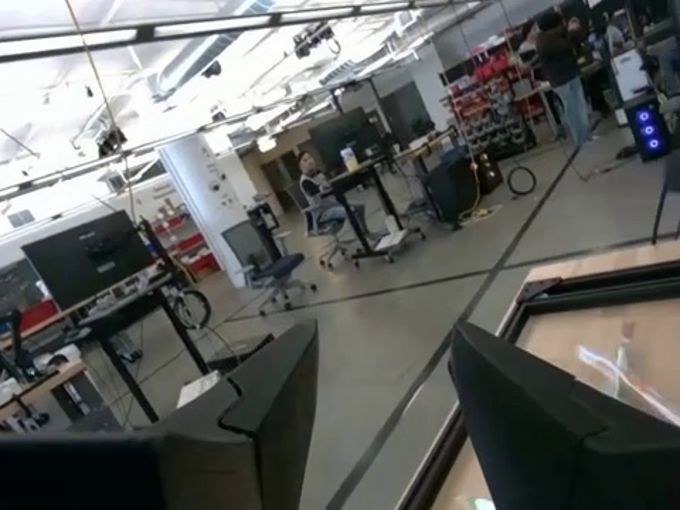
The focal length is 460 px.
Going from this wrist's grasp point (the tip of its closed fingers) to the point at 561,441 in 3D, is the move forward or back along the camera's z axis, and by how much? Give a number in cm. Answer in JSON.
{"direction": "back", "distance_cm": 4.7}

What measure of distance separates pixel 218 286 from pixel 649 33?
464.0 cm

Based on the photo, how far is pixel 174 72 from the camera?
4.690 meters

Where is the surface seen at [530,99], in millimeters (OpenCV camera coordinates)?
(2146, -1748, 5140)

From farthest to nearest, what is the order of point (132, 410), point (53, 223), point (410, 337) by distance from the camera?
point (53, 223)
point (132, 410)
point (410, 337)

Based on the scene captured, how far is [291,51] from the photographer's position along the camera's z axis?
16.901 ft

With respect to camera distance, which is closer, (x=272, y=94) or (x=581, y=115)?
(x=581, y=115)

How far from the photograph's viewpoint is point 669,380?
46.6 cm

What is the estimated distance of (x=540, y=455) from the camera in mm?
67

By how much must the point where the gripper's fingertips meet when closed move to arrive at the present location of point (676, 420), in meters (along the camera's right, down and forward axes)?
(0.295, 0.130, 0.299)

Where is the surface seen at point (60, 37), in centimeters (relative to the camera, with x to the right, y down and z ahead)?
(-169.4, -131.7, 277.4)

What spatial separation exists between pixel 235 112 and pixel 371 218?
1.970 metres

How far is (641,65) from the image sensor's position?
3578 mm

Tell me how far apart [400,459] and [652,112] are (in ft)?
10.997

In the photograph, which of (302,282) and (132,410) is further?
(302,282)

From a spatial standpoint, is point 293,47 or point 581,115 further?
point 293,47

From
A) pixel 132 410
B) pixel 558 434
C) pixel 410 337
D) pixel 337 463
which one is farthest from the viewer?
pixel 132 410

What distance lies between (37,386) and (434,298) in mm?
2439

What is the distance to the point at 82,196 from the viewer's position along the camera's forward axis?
4.954 metres

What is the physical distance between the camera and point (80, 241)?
2.671 meters

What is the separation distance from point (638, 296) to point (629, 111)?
371.7cm

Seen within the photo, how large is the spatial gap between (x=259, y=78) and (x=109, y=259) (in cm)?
317.2

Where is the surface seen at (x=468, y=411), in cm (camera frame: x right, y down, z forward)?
(2.7, 3.3, 9.5)

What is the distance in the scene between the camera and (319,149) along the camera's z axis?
4.157 m

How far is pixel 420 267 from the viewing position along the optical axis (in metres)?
3.944

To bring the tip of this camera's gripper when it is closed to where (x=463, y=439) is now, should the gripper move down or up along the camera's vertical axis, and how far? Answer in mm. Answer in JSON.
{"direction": "down", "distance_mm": 195}

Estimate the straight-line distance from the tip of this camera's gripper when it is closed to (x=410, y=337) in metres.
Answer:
2.818
